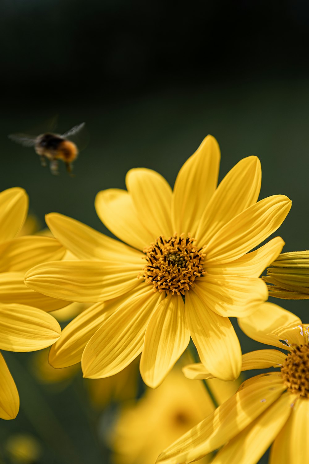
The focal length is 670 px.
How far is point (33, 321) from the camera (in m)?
0.166
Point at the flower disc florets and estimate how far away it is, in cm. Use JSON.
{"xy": [173, 264], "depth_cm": 18.2}
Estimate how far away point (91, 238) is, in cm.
18.3
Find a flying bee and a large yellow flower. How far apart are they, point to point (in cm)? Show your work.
Flying bee: pixel (52, 147), depth ≈ 20.3 cm
Large yellow flower: pixel (166, 269), depth ≈ 17.8 cm
Gap across the image ≈ 4.9 cm
Depth gap = 20.3 - 17.8 = 2.5 cm
Total distance = √(gap across the image² + depth gap²) = √(4.9² + 2.5²) = 5.5 cm
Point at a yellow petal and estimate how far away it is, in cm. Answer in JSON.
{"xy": [83, 280], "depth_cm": 17.1}
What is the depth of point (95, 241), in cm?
18.4
